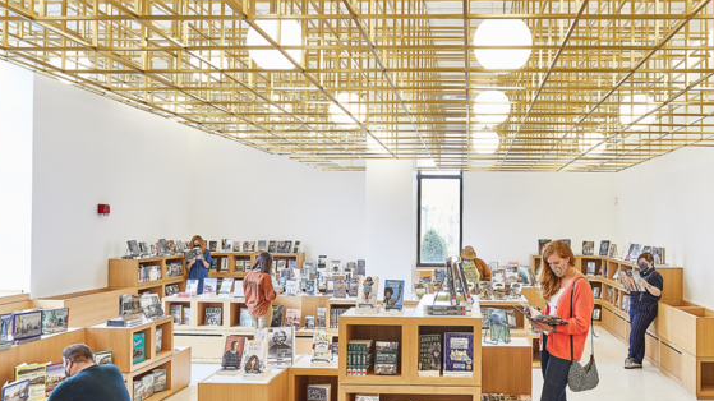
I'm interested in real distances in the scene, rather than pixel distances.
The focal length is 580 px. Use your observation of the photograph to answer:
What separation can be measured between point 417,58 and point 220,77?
1.96 meters

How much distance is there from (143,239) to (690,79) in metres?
10.1

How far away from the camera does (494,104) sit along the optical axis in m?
5.38

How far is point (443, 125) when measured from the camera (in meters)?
8.51

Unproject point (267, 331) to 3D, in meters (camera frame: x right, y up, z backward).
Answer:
(-0.66, -1.02, -4.62)

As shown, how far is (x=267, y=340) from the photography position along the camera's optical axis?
4.54 m

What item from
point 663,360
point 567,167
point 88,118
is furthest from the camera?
point 567,167

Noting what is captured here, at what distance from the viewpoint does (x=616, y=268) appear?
11.5m

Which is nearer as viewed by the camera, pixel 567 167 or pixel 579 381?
pixel 579 381

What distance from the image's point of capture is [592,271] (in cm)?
1207

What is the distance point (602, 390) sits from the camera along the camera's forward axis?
714 cm

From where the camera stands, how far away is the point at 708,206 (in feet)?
24.8

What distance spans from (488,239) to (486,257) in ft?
1.45

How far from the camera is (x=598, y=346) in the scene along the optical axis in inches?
386

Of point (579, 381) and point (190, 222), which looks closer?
point (579, 381)

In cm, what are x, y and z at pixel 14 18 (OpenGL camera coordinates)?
(-207, 112, -398)

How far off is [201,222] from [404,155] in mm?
6054

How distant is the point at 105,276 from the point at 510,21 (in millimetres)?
9382

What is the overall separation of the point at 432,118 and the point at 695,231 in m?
4.44

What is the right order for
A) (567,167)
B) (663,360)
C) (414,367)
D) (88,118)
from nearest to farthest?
1. (414,367)
2. (663,360)
3. (88,118)
4. (567,167)

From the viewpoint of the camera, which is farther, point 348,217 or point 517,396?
point 348,217

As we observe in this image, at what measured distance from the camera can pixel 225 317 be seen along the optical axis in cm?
927

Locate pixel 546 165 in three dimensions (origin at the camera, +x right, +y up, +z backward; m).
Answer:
(4.01, 0.74, -11.68)
